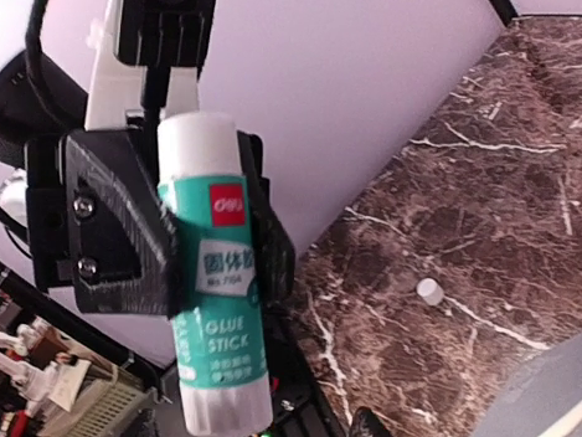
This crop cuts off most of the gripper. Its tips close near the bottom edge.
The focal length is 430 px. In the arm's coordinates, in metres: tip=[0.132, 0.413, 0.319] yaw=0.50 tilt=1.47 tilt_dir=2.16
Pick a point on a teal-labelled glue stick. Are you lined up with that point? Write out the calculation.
Teal-labelled glue stick: pixel (223, 381)
Going straight down, the gripper lands at: (254, 427)
Error right in the image ≈ -0.001 m
Error up in the image ≈ 0.009 m
Image right, in the arm's axes = (cos(yaw), sin(yaw)) = (cos(0.50), sin(0.50)) = (0.878, 0.479)
Image up, in the arm's axes = (-sin(yaw), cos(yaw)) = (-0.479, 0.878)
Move = error right · image right + error up · image up = -0.001 · (0.878, 0.479) + 0.009 · (-0.479, 0.878) = (-0.005, 0.007) m
Goal = tip + move = (0.132, 0.413) + (-0.005, 0.007) = (0.127, 0.420) m
Distance to move = √((-0.005)² + 0.007²) = 0.009 m
Lined up (within 0.02 m)? 0.009 < 0.02, so yes
